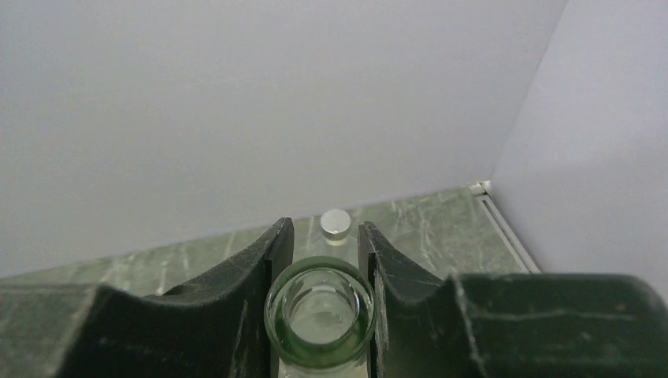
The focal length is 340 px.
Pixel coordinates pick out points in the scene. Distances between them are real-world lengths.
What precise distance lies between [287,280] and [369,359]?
40 millimetres

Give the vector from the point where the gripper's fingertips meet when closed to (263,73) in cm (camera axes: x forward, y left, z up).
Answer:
(30.0, 9.5, 16.8)

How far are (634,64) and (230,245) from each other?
2.083 ft

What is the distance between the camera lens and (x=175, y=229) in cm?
61.0

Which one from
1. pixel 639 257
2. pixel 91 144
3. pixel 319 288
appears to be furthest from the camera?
pixel 91 144

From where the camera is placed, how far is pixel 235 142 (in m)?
0.516

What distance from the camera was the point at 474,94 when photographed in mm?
545

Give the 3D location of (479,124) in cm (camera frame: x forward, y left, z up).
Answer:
(59.6, -24.3, 10.9)

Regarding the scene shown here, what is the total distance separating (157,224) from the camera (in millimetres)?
594

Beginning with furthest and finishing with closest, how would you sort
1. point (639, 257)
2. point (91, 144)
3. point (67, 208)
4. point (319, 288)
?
point (67, 208) → point (91, 144) → point (639, 257) → point (319, 288)

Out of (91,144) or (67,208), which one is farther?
(67,208)

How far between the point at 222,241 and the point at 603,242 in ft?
1.979

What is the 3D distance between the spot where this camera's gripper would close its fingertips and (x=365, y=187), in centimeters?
50.2

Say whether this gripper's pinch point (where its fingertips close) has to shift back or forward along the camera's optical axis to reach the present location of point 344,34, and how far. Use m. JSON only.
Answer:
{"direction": "forward", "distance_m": 0.283}

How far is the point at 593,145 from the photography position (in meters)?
0.458

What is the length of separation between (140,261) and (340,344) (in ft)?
2.060

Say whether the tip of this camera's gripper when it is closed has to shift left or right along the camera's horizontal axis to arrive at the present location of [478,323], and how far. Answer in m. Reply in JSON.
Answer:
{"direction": "right", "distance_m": 0.019}

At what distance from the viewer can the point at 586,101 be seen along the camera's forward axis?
0.455 m

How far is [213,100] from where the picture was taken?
46.0 cm

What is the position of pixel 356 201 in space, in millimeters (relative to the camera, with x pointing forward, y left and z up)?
(668, -32, -29)

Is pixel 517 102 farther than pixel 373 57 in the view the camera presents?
Yes

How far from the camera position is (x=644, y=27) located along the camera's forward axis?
369 millimetres

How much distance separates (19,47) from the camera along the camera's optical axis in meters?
0.367

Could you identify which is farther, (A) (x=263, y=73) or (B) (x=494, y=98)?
(B) (x=494, y=98)

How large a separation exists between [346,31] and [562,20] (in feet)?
1.001

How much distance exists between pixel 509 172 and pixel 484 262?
0.187 metres

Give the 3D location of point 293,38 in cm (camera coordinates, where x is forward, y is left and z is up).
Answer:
(42.4, 5.8, 18.5)
